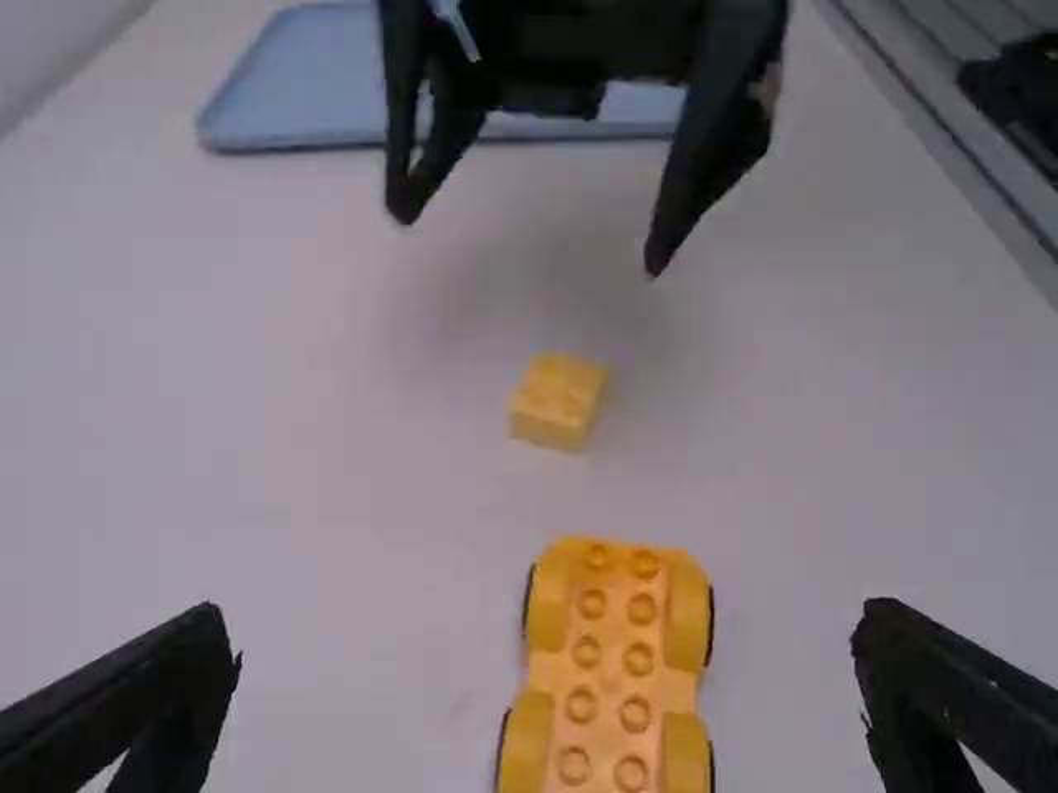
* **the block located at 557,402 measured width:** 4 centimeters
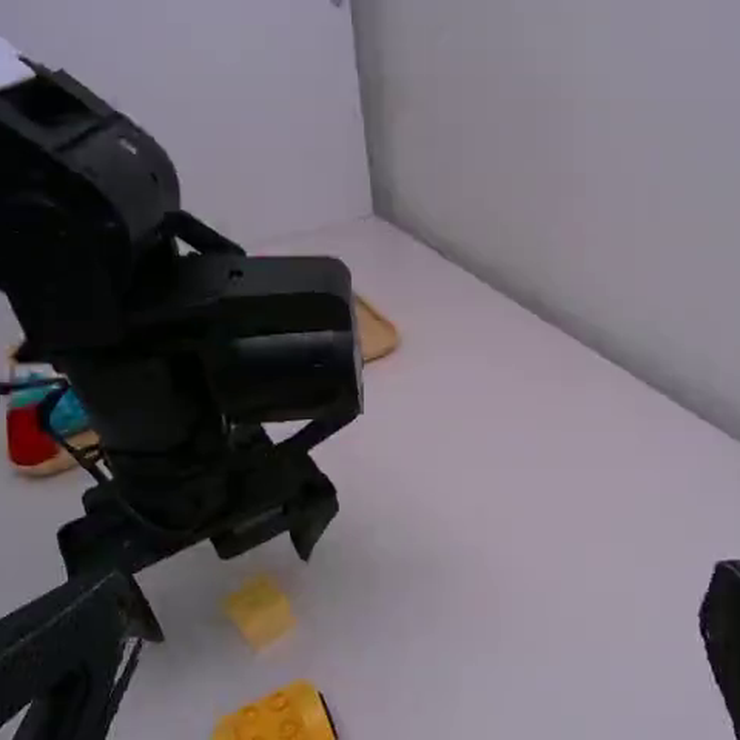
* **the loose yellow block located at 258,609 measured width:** 3 centimeters
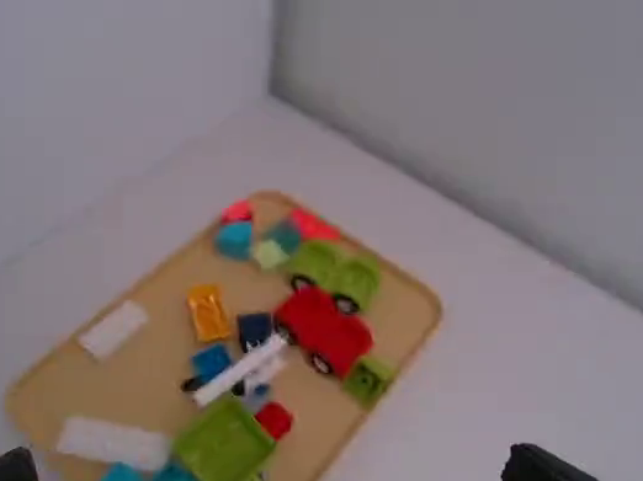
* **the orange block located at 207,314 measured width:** 3 centimeters
